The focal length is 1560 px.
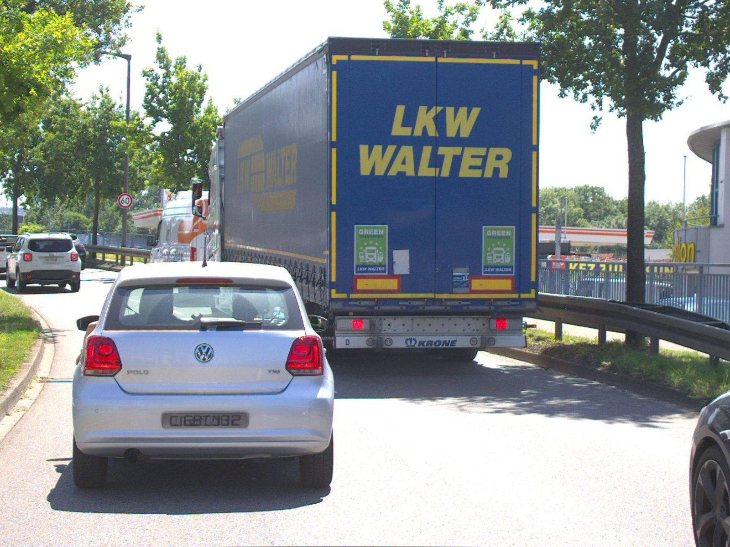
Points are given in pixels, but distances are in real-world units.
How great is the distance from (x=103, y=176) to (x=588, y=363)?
158 feet

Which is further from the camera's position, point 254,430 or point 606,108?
point 606,108

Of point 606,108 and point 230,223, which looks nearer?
point 606,108

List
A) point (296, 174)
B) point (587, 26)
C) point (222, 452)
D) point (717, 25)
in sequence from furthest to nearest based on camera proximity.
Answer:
1. point (296, 174)
2. point (587, 26)
3. point (717, 25)
4. point (222, 452)

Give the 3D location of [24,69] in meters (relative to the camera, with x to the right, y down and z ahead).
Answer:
(-4.21, -2.50, 19.27)

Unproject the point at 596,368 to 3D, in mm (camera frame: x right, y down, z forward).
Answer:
(2792, 1145, 18947)

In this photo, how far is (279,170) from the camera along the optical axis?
24384 millimetres

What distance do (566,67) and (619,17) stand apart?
2092mm

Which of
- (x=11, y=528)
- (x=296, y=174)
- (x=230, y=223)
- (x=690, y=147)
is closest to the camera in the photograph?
(x=11, y=528)

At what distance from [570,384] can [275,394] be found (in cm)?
908

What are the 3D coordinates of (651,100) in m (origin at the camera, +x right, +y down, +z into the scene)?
(3.63, -2.18, 19.87)

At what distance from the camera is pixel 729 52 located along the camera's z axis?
19601mm

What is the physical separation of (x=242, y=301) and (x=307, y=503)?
1.30 metres

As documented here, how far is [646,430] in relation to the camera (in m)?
13.5

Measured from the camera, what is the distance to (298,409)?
942 cm

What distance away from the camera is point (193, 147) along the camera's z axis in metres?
55.5

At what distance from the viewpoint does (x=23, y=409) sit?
14.9 metres

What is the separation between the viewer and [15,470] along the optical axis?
1077 centimetres

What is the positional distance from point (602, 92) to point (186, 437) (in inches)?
543

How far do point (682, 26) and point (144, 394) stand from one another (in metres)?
11.9

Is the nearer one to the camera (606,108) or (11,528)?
(11,528)

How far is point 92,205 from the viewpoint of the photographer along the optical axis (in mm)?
68786

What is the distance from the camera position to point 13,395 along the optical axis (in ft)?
48.2
